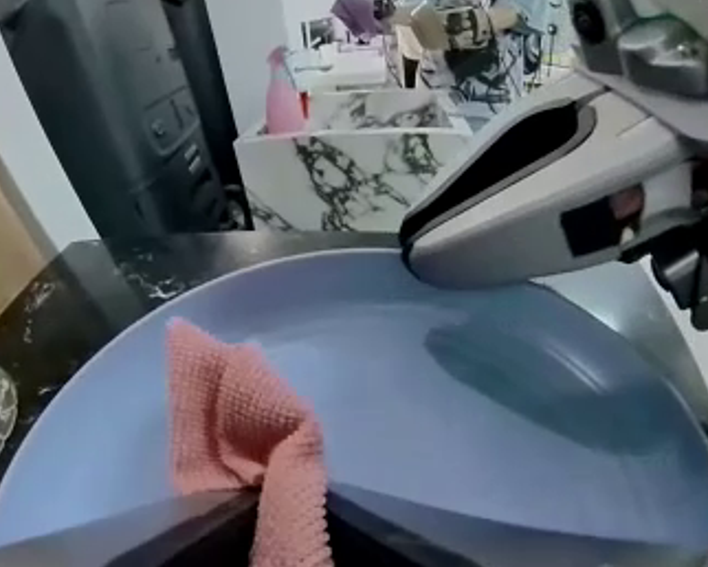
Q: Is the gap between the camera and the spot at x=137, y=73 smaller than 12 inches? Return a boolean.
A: false
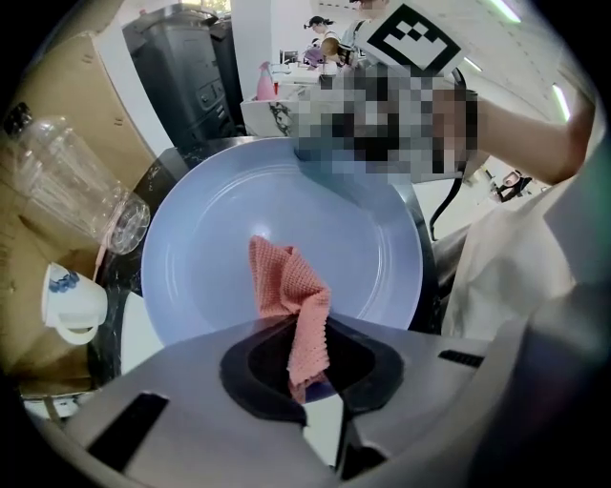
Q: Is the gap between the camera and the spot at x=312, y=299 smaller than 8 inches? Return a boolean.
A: true
